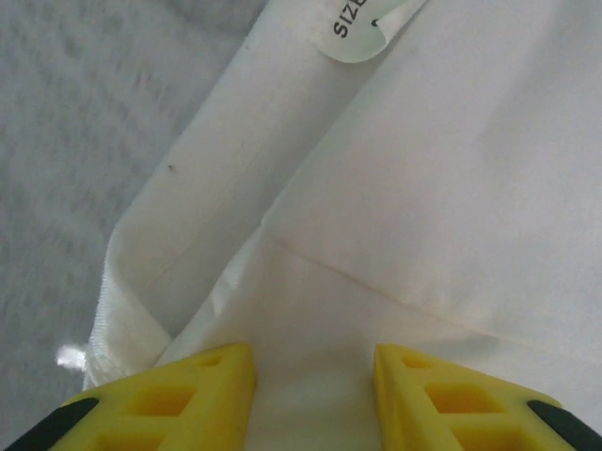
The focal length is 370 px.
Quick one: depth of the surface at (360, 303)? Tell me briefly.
The depth of the surface at (360, 303) is 0.094 m.
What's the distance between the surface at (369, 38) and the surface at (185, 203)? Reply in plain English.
Straight-line distance, the surface at (369, 38) to the surface at (185, 203): 0.062 m.
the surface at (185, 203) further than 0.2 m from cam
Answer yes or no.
no
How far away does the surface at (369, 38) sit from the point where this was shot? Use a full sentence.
Measured from the camera, the surface at (369, 38) is 0.093 m away.
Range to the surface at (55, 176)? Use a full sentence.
The distance between the camera and the surface at (55, 176) comes out to 0.083 m.
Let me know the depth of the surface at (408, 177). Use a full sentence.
In this image, the depth of the surface at (408, 177) is roughly 0.096 m.
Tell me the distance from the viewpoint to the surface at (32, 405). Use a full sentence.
Looking through the camera, the surface at (32, 405) is about 0.086 m away.
